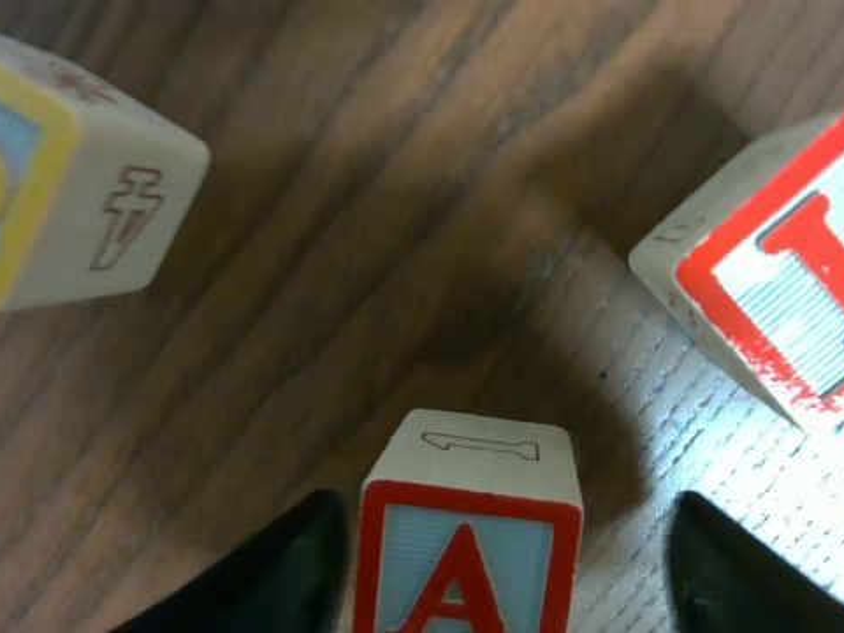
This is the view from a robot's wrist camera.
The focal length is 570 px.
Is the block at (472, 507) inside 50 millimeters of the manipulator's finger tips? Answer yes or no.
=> Yes.
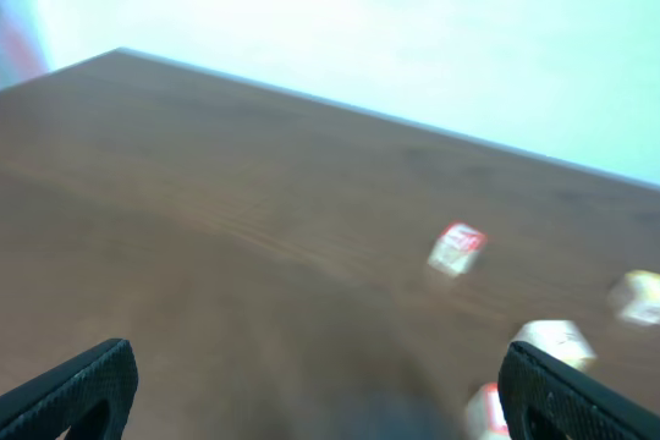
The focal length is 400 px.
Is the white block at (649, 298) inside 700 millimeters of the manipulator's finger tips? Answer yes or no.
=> Yes.
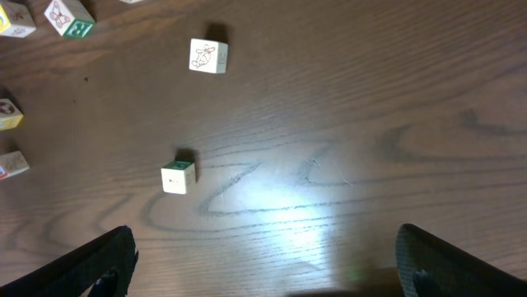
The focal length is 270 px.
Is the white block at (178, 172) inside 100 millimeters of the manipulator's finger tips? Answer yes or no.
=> No.
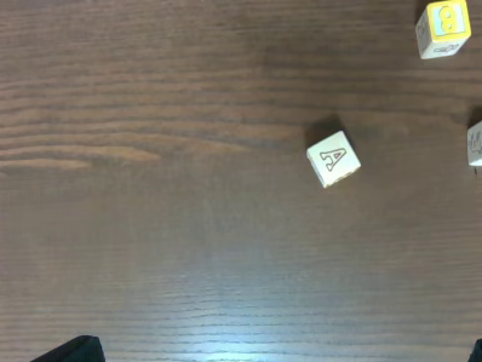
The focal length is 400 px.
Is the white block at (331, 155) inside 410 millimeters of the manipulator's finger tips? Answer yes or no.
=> Yes.
